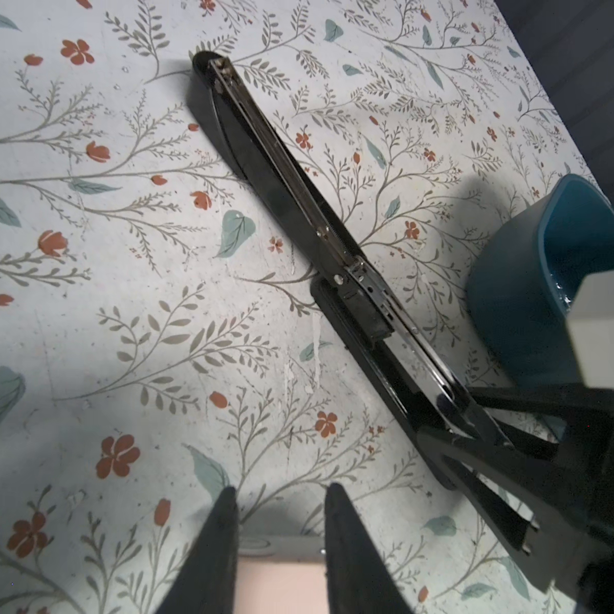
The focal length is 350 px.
Relative to my gripper, is the blue bin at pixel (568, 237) on the left or the right? Right
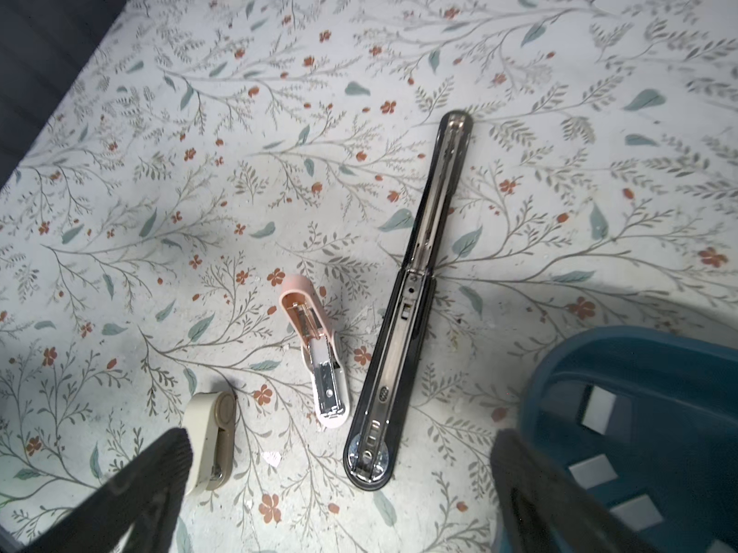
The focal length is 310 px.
Relative to my gripper, is the blue tray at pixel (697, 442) on the left or the right? Right
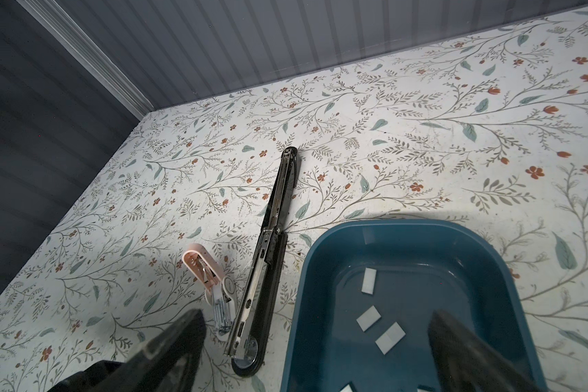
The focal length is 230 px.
Relative to my gripper, is the blue tray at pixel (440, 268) on the left or the right? Right
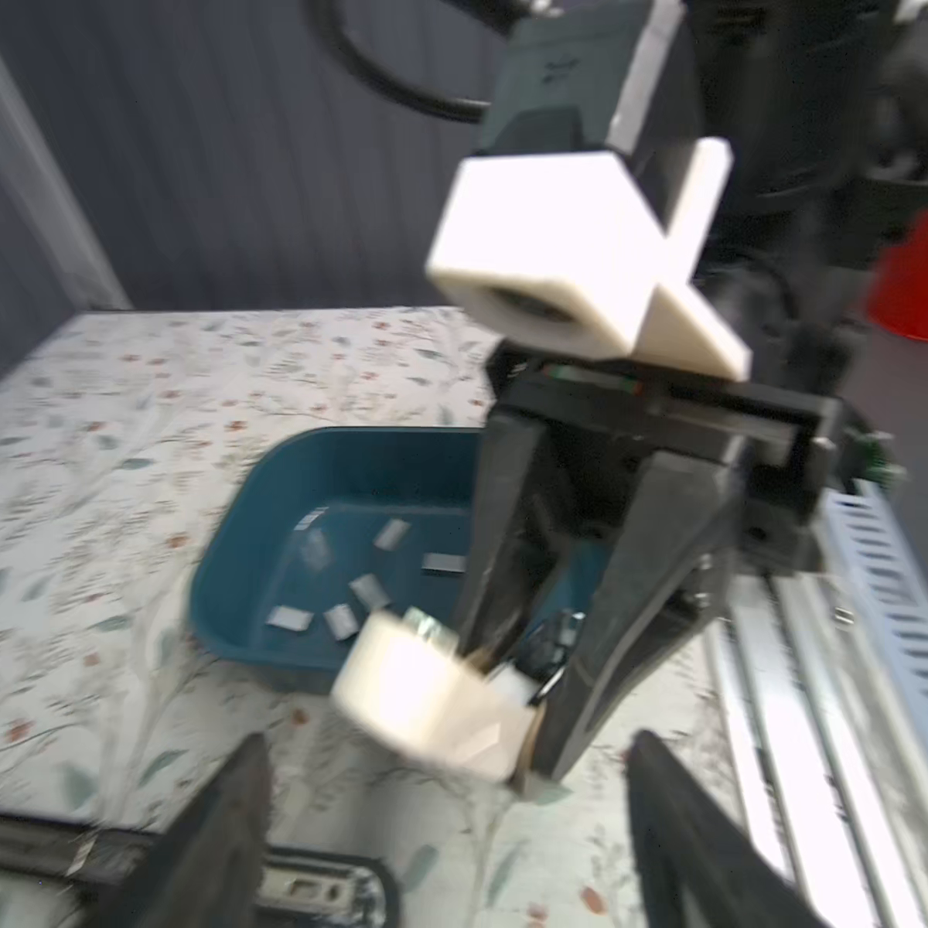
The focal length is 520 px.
Relative to my gripper, is the blue tray at pixel (334, 481) on the left or the right? Left
